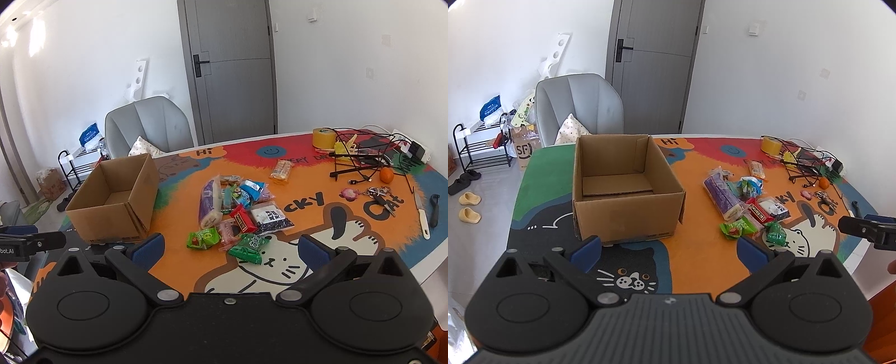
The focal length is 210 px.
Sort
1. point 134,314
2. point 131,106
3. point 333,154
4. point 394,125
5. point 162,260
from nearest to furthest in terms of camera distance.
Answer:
point 134,314
point 162,260
point 333,154
point 394,125
point 131,106

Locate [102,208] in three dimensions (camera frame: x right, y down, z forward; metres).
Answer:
(-0.223, 0.041, 0.316)

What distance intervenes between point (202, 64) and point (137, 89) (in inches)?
25.93

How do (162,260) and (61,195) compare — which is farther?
(61,195)

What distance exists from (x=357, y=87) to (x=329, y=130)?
0.47 meters

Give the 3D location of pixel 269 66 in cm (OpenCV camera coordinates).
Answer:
(40.1, -119.7, 185.8)

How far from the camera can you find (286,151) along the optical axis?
0.64m

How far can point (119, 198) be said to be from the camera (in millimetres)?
495

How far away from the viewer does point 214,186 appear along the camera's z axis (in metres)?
0.45

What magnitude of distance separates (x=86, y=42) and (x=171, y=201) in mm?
2173

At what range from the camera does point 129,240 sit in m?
0.37

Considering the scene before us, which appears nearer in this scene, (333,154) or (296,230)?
(296,230)

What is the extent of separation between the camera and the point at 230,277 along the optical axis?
0.30 metres

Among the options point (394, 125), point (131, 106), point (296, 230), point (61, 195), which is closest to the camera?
point (296, 230)

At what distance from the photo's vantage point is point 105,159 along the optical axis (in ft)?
6.22

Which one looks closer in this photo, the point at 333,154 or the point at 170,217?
the point at 170,217

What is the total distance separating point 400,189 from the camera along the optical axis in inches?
16.24

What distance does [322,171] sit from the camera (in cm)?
51.8

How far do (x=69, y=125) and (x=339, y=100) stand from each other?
2586 millimetres

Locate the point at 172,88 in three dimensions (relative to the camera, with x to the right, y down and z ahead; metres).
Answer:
(-0.569, -0.940, 1.840)

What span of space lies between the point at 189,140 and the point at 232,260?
910mm

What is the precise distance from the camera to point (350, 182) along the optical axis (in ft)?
1.50

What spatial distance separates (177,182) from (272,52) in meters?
1.89
